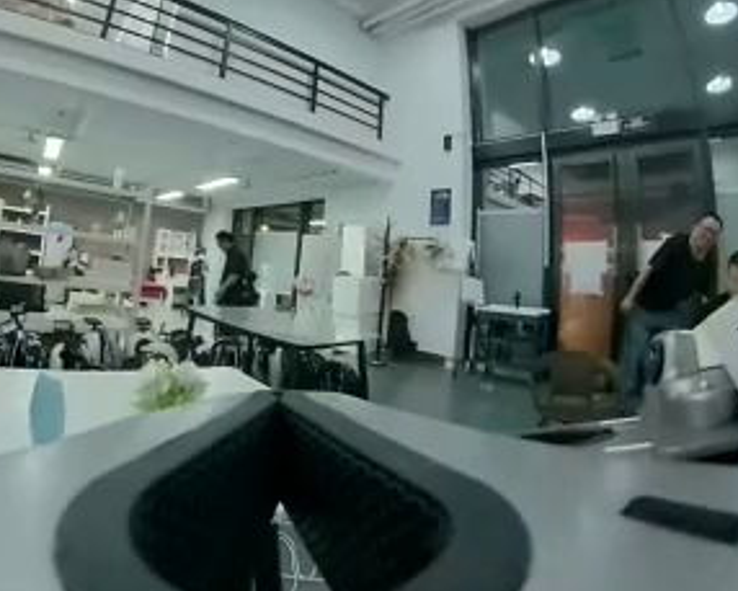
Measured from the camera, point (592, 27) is 3.69 metres away.
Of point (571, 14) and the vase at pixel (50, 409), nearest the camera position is the vase at pixel (50, 409).
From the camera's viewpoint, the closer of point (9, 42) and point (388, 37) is point (9, 42).
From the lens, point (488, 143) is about 4.54 metres away.
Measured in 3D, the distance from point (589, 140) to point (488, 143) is 1.16 metres.
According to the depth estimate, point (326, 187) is 5.66 metres from the camera.
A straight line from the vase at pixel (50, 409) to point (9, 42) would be 3.17 metres long.
